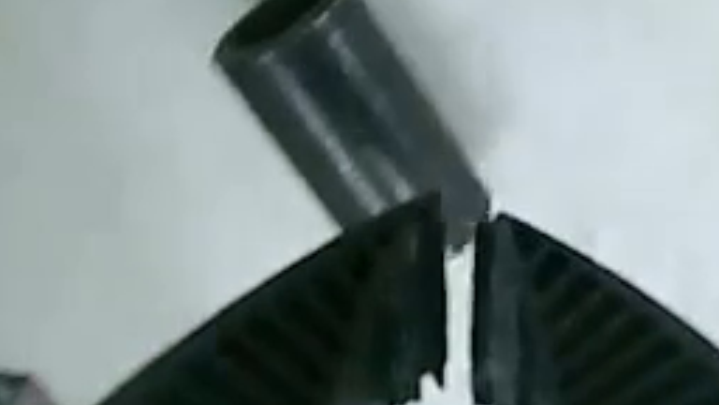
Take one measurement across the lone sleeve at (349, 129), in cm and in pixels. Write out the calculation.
Real size ≈ 1.7 cm
Edges: (296, 165), (418, 84)
Size in the image = √((418 - 296)² + (165 - 84)²) = 146 px
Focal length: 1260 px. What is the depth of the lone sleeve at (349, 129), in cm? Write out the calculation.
Depth = focal length · real size / size in the image = 1260 · 1.7 / 146 = 14.7 cm
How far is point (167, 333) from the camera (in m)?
0.187
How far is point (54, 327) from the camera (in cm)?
18.8
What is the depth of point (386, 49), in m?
0.148
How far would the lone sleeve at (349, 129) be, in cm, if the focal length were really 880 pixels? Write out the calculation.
Depth = focal length · real size / size in the image = 880 · 1.7 / 146 = 10.2 cm
